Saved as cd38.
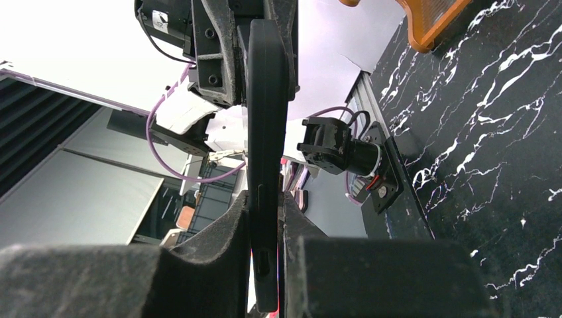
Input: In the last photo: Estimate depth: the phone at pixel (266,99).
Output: About 0.09 m.
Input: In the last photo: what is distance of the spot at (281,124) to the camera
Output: About 0.09 m.
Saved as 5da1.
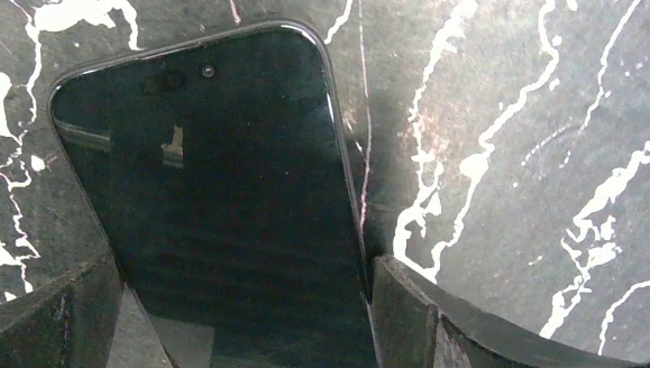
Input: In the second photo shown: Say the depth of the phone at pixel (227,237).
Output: About 0.14 m.
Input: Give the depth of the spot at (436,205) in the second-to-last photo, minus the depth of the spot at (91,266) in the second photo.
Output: 0.24 m.
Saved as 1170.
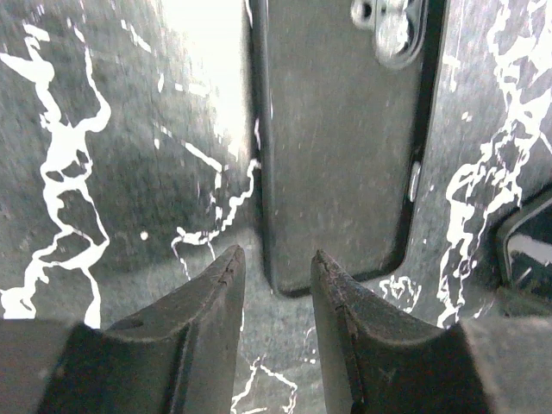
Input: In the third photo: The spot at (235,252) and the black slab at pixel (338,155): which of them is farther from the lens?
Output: The black slab at pixel (338,155).
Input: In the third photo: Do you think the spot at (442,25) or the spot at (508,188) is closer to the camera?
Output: The spot at (442,25).
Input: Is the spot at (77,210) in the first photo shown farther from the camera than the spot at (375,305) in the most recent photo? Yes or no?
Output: Yes.
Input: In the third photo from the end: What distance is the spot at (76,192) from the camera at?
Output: About 2.77 m.
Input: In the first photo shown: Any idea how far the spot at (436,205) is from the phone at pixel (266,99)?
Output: About 0.34 m.
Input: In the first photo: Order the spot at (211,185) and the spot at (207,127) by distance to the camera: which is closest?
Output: The spot at (207,127).
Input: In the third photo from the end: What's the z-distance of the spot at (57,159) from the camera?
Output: About 2.91 m.
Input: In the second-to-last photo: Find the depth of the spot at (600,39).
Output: About 0.13 m.
